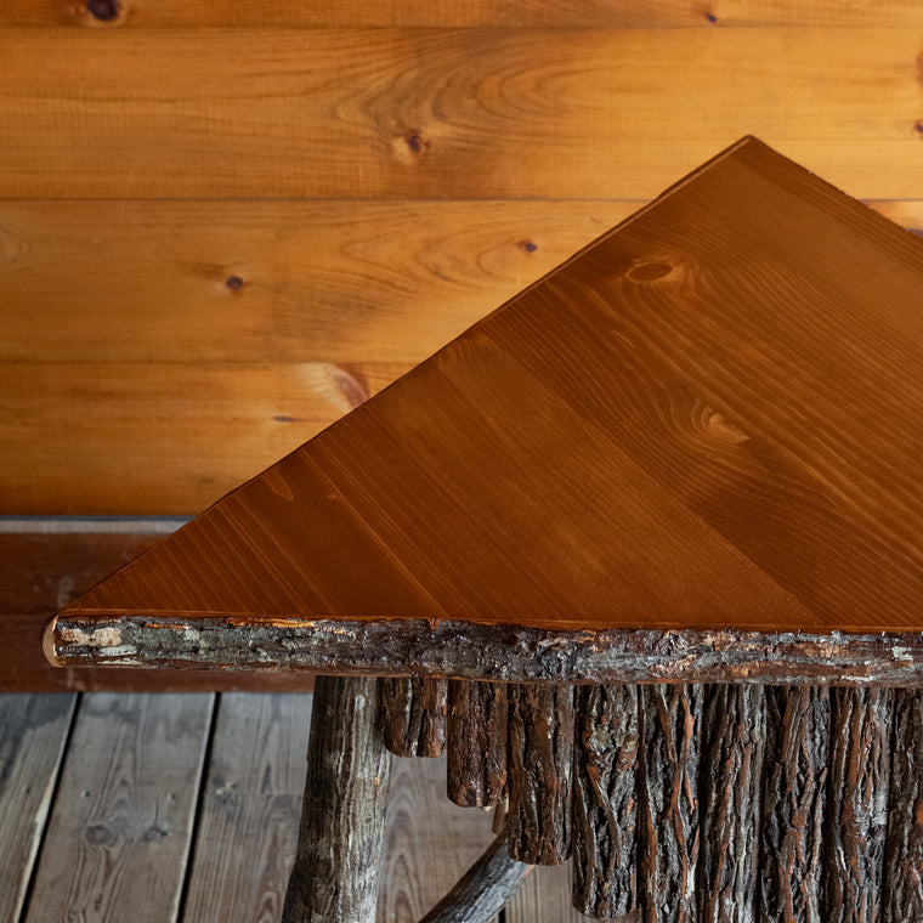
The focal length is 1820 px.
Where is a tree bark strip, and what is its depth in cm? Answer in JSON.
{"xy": [730, 802], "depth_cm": 143.3}
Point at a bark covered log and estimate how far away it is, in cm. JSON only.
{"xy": [340, 808], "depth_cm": 155.4}
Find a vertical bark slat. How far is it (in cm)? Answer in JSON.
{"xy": [605, 799], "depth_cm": 143.0}
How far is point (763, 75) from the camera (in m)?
2.102
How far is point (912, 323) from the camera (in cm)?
148.9
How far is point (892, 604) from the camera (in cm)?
126.4
